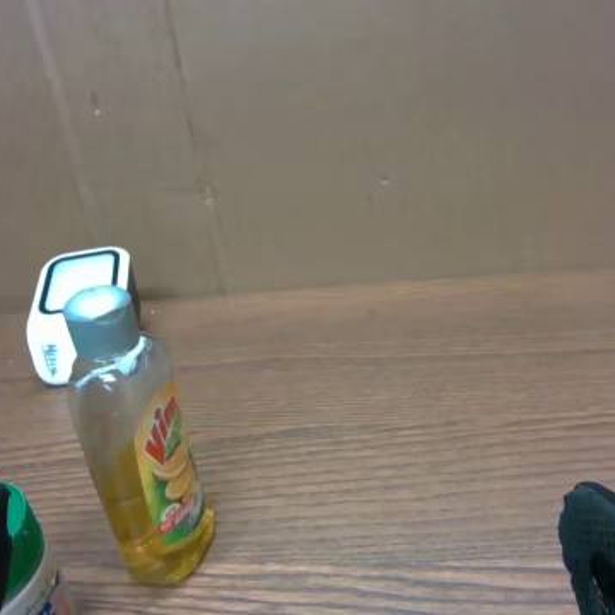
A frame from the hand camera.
[request] Before grasping the yellow bottle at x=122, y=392, does the gripper need to go left?
[reply] Yes
[request] So how far away from us is the yellow bottle in this picture (cm)?
[reply] 25.9 cm
